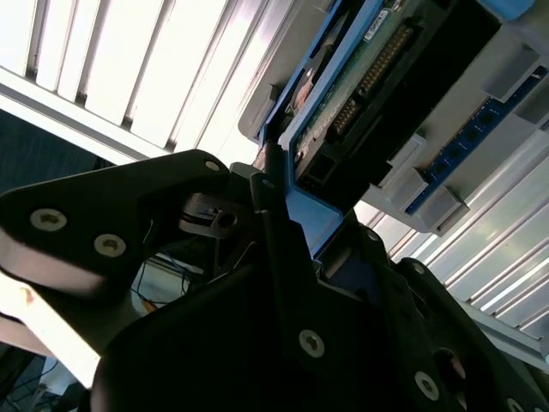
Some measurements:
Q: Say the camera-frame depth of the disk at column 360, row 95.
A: 11.2 centimeters
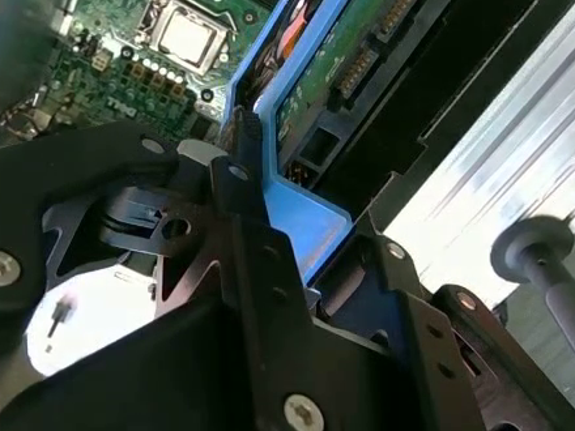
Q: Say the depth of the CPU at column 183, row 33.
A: 40.2 centimeters
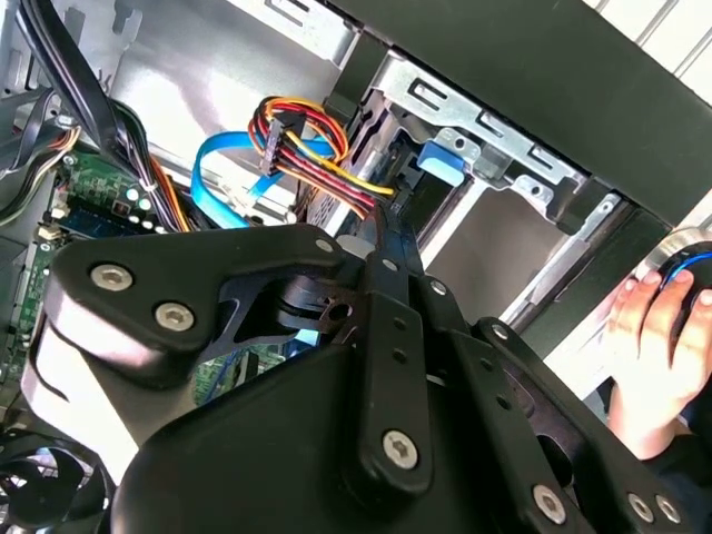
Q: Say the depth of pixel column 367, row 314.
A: 9.4 centimeters
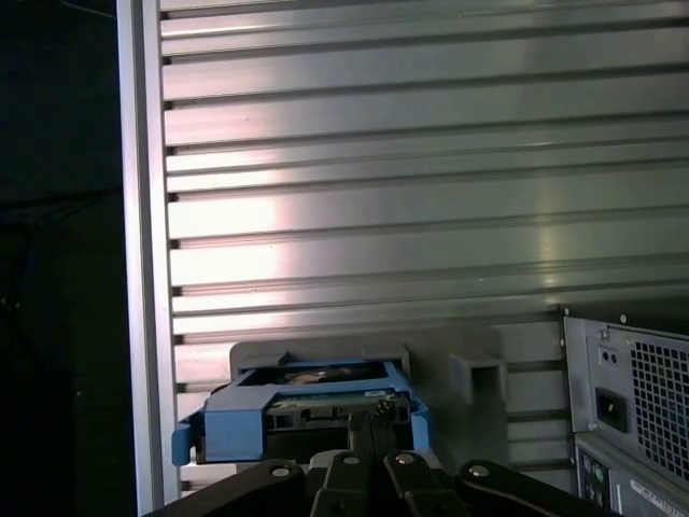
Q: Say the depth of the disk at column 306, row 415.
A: 19.5 centimeters
